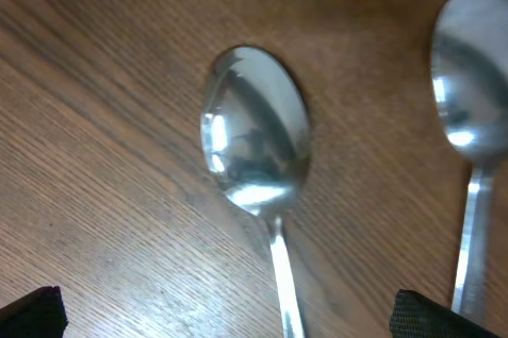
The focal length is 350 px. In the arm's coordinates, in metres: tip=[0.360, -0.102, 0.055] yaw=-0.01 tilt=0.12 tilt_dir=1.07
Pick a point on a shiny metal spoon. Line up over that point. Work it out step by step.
Shiny metal spoon: pixel (491, 69)
Going straight down, the gripper lands at: (216, 212)
Offset right in the image ≈ 0.110 m
Offset up in the image ≈ 0.062 m
Image right, in the arm's axes = (cos(yaw), sin(yaw)) = (cos(-0.01), sin(-0.01)) = (1.000, -0.010)
Image up, in the arm's axes = (-sin(yaw), cos(yaw)) = (0.010, 1.000)
Move = offset right · image right + offset up · image up = 0.110 · (1.000, -0.010) + 0.062 · (0.010, 1.000) = (0.111, 0.061) m
Target = tip + move = (0.360, -0.102) + (0.111, 0.061) = (0.471, -0.041) m
Length of the move = √(0.111² + 0.061²) = 0.127 m
Lined up before the move (within 0.02 m)? 0.127 ≥ 0.02, so no
